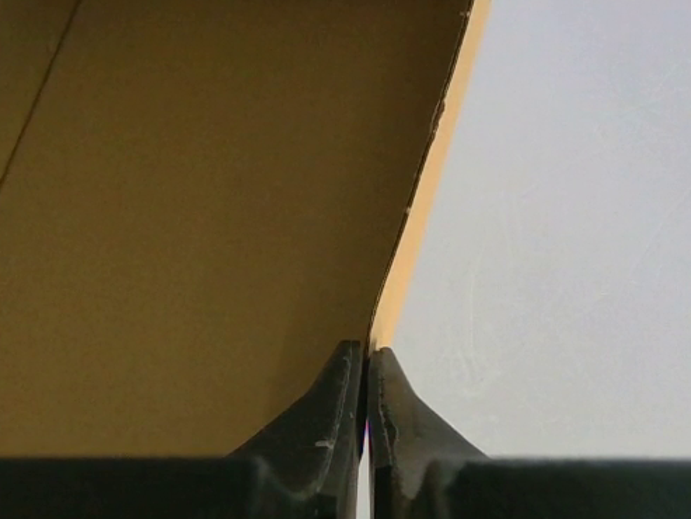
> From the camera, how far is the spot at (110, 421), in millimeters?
186 mm.
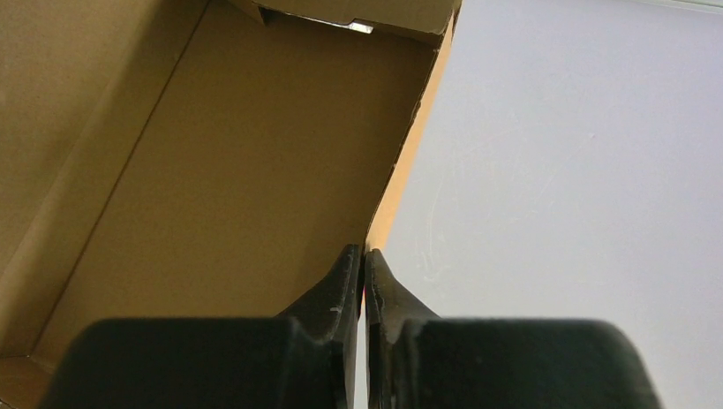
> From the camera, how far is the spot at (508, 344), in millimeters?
32 mm.
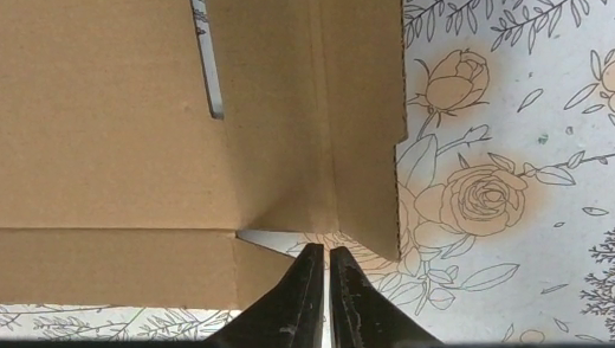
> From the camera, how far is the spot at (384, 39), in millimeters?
140 mm.
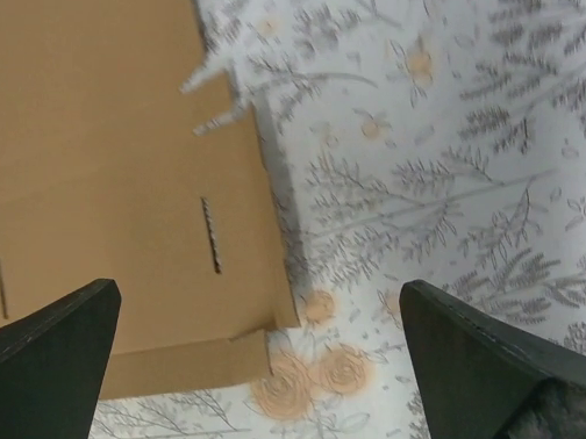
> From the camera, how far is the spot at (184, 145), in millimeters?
323 mm.
